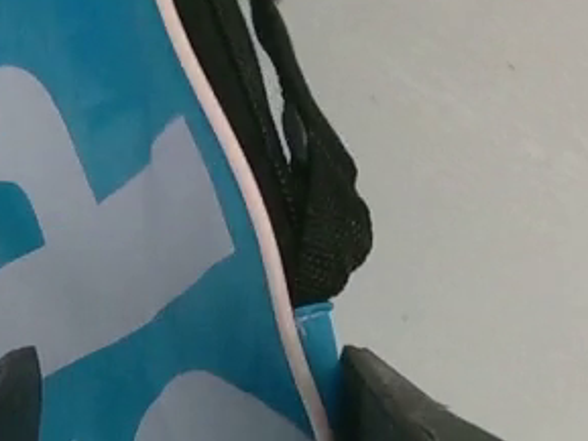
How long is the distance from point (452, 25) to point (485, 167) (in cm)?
4.5

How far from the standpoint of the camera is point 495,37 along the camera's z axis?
0.253m

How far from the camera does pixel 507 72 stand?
9.94 inches

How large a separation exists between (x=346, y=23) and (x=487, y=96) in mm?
49

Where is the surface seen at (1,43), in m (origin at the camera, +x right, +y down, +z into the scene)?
(-0.067, -0.041, 0.178)

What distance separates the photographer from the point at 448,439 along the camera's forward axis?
0.104 metres

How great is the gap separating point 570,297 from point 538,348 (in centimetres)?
1.8

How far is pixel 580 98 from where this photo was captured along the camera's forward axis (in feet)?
0.821

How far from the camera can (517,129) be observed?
252 millimetres

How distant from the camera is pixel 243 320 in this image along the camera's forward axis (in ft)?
0.461

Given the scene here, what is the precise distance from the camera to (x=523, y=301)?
0.252 metres

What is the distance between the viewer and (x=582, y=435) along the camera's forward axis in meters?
0.250

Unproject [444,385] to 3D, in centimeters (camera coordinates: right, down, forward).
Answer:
(4.7, 5.2, 25.4)

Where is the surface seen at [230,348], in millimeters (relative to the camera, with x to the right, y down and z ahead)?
(-12, 23, 143)

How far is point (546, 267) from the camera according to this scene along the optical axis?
251mm

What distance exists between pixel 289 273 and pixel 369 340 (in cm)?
12.8
